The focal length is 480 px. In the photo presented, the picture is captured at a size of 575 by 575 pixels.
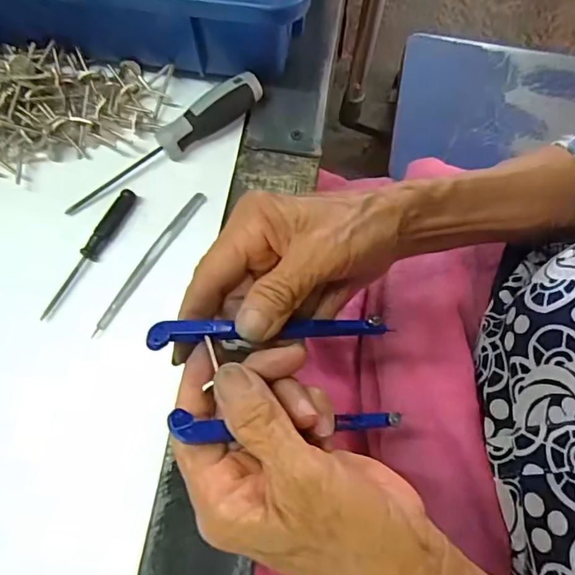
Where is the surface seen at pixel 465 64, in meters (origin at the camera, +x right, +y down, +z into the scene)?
(0.379, -0.474, 1.017)

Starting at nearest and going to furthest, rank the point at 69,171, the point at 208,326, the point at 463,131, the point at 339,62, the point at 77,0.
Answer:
the point at 208,326, the point at 77,0, the point at 69,171, the point at 463,131, the point at 339,62

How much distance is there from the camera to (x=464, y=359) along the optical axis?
1.012 ft

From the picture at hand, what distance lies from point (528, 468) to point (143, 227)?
259 millimetres

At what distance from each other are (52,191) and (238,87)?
0.456 feet

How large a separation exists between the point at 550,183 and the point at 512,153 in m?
0.799

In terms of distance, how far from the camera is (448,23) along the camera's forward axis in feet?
4.397

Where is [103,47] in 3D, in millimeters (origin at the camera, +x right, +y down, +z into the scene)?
(-129, -168, 335)

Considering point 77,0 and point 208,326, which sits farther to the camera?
point 77,0

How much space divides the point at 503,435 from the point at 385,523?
14.8cm

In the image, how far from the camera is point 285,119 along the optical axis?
1.073 feet

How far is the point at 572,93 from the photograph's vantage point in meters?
1.055

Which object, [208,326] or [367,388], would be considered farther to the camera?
[367,388]

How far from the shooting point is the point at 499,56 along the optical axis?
1081 mm

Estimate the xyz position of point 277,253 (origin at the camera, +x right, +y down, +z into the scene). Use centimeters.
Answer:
(-0.5, -1.6, 23.1)

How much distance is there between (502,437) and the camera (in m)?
0.276

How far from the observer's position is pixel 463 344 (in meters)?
0.313

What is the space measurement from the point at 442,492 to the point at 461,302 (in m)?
0.126

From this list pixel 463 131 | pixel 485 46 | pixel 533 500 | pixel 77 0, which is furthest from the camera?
pixel 485 46

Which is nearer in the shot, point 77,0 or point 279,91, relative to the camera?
point 77,0

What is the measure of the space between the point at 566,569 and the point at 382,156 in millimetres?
999

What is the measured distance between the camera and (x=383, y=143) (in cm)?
111.2

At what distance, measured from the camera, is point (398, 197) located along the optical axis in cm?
24.0
